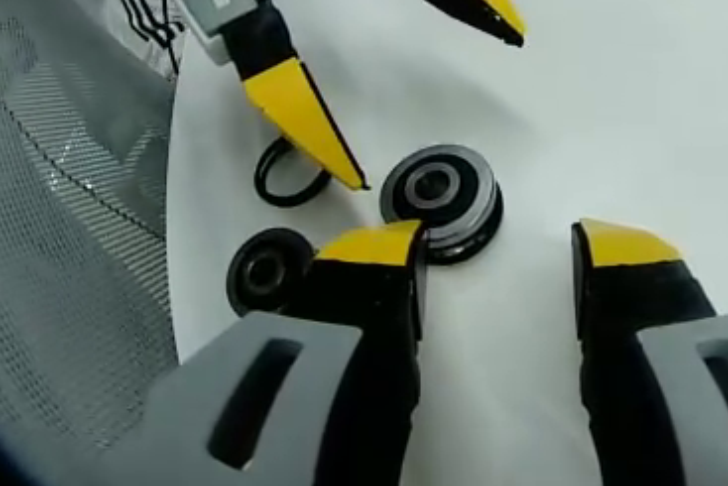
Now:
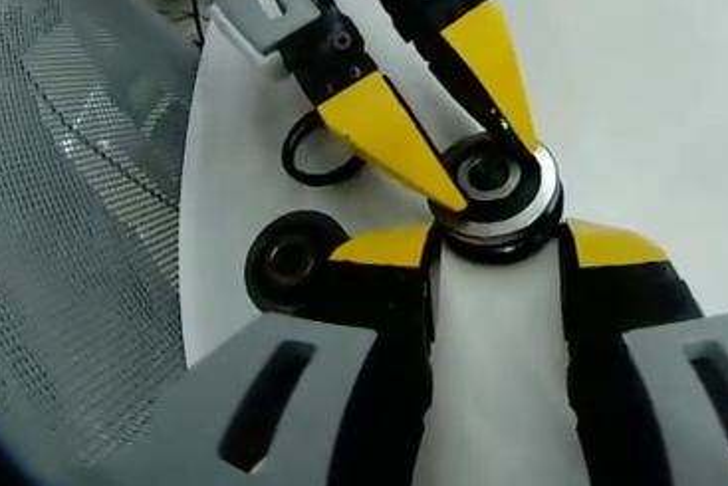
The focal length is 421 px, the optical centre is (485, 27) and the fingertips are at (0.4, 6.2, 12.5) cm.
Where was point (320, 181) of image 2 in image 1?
[289, 202]
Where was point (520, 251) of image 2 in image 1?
[468, 251]
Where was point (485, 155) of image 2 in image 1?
[432, 167]
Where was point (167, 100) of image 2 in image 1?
[147, 136]
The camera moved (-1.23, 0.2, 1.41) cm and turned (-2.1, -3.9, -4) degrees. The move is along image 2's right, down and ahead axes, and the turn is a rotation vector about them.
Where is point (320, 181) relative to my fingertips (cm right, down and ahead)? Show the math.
Same point in image 1: (289, 202)
Lens distortion: too large to triangulate
Depth by eye ≈ 15.5 cm
Right of the camera ≈ -6.8 cm
Down from the camera ≈ 6.3 cm
Offset = (right, down, depth) − fingertips = (-6.8, 6.3, 15.5) − (0.4, 6.2, 12.5) = (-7.2, 0.1, 3.0) cm
Between the fingers? no
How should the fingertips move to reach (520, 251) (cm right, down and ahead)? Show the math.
Same point in image 1: (468, 251)
Lens distortion: too large to triangulate
Depth by eye ≈ 11.4 cm
Right of the camera ≈ 1.1 cm
Down from the camera ≈ 6.8 cm
Offset = (right, down, depth) − fingertips = (1.1, 6.8, 11.4) − (0.4, 6.2, 12.5) = (0.7, 0.6, -1.1) cm
Between the fingers? yes
